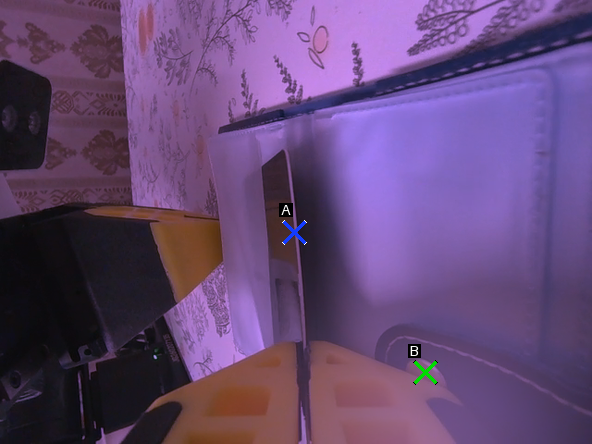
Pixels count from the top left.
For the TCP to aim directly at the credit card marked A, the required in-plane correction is 2 millimeters left and 26 millimeters up.
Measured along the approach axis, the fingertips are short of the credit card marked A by 20 millimeters.
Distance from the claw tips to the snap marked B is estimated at 32 millimeters.
